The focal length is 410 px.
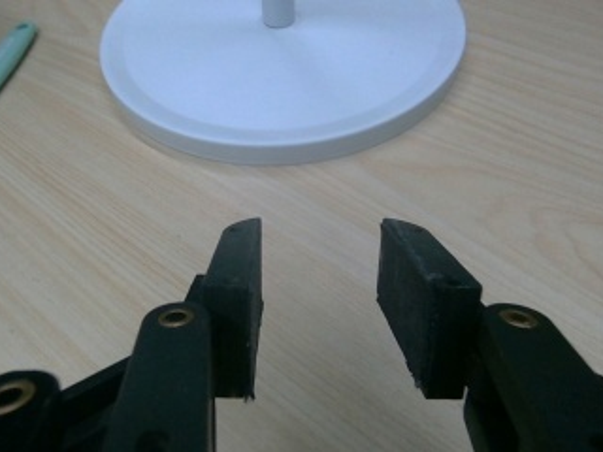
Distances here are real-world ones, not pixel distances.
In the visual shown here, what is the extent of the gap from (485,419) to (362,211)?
4.44 inches

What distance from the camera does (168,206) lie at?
0.180m

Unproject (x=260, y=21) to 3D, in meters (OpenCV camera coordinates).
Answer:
(-0.024, -0.120, 0.238)

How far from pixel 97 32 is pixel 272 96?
14.5cm

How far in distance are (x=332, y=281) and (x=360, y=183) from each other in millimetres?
50

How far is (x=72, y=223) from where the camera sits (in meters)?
0.176

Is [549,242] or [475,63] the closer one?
[549,242]

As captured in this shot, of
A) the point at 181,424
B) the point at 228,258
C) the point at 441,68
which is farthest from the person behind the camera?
the point at 441,68

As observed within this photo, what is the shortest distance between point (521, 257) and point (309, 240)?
0.083 m

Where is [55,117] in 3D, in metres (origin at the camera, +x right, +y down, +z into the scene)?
(-0.133, -0.058, 0.214)

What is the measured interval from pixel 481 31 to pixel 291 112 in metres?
0.137

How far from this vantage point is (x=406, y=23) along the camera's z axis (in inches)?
9.14

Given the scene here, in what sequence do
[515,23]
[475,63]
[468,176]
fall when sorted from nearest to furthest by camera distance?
[468,176]
[475,63]
[515,23]

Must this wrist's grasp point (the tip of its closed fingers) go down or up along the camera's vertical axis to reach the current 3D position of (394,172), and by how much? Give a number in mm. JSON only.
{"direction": "up", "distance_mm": 33}

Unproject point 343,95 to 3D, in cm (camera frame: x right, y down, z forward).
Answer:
(2.0, -6.4, 20.0)

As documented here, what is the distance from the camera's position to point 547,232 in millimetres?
168

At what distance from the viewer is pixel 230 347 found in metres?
0.074

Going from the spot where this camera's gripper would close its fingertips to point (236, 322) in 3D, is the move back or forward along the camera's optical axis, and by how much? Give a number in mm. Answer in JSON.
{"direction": "back", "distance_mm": 40}

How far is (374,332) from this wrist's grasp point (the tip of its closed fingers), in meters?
0.050

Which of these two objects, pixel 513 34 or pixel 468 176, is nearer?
pixel 468 176

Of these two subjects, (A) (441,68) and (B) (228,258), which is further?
(A) (441,68)

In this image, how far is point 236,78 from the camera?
0.690 ft

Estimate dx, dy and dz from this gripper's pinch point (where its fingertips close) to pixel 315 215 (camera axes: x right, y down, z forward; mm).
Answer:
(2, -13, 63)

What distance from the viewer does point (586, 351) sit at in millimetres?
142

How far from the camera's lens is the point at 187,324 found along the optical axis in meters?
0.067

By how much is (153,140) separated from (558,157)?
0.192m

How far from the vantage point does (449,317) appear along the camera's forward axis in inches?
2.91
